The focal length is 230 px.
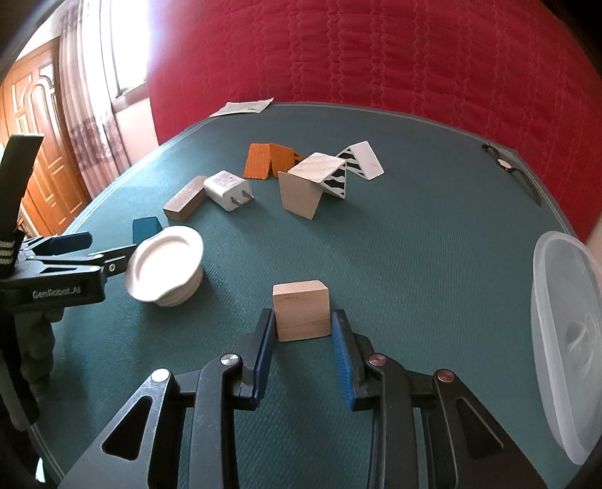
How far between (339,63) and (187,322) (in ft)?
1.877

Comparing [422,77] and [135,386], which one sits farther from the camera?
[422,77]

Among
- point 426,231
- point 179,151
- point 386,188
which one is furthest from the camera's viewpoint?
point 179,151

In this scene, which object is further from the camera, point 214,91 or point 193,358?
point 214,91

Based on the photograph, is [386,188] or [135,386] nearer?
[135,386]

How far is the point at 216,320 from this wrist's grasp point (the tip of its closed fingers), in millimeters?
53

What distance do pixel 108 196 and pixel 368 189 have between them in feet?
1.209

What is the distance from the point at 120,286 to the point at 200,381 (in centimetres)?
14.8

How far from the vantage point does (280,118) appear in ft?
1.268

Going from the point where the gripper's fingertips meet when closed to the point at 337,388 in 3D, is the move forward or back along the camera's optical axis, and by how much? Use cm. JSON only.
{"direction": "back", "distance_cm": 2.8}

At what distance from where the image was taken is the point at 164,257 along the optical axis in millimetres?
138

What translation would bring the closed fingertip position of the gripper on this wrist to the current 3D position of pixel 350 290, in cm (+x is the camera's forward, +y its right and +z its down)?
(1.1, 2.8, -1.5)

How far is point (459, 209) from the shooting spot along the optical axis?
0.190m

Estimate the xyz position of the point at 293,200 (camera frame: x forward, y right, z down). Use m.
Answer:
(0.180, -0.007, -0.043)

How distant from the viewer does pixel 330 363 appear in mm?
111

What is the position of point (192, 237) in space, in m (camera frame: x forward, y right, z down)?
(0.145, -0.074, -0.012)

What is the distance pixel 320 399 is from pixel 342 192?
156mm

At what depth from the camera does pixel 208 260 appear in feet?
0.532

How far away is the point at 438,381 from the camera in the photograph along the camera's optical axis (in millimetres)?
61

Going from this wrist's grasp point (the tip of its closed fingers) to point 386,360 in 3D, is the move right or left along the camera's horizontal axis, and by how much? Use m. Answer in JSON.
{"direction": "right", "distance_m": 0.030}

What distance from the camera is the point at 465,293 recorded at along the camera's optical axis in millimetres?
130

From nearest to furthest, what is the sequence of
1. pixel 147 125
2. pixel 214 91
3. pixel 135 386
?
pixel 135 386 → pixel 214 91 → pixel 147 125

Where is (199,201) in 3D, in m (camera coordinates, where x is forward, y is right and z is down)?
(0.208, -0.100, -0.053)

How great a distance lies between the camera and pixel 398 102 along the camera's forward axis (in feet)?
1.360

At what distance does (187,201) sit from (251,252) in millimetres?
91

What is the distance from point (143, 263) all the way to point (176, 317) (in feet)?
0.151

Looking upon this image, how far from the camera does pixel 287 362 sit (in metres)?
0.113
